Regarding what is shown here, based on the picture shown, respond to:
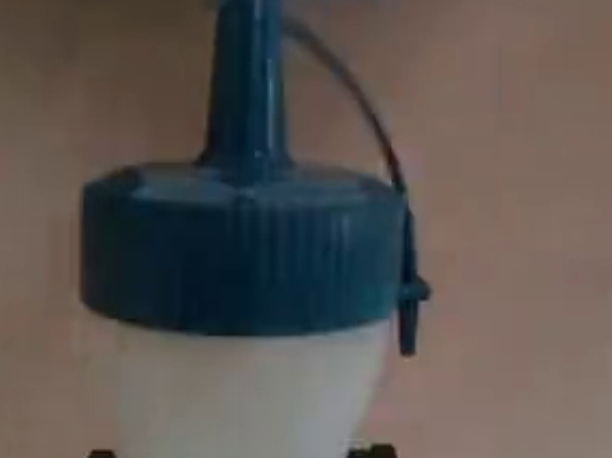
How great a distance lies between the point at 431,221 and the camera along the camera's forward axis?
0.329 metres

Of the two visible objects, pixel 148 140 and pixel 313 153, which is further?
pixel 313 153

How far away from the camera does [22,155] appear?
0.846 ft

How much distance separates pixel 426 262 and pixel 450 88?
0.079 meters

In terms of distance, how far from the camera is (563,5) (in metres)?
0.288

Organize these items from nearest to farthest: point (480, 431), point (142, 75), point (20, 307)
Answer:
point (142, 75)
point (20, 307)
point (480, 431)

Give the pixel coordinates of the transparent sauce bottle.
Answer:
[234,433]

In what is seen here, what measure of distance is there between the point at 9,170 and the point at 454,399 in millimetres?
241

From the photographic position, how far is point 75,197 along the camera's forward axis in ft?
0.895

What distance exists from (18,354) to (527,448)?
0.279 meters

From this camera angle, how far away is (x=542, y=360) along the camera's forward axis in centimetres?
40.7

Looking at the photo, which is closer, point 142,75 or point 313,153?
point 142,75

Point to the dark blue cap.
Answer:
(242,247)

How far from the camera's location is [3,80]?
0.242 meters

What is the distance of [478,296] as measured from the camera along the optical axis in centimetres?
36.4

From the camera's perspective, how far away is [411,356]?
0.374 meters

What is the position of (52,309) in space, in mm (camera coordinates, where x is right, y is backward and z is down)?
(-91, -296, 29)

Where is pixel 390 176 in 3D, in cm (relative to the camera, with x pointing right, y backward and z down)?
(3.1, -30.9, -2.0)

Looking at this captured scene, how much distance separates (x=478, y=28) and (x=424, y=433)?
0.212 metres
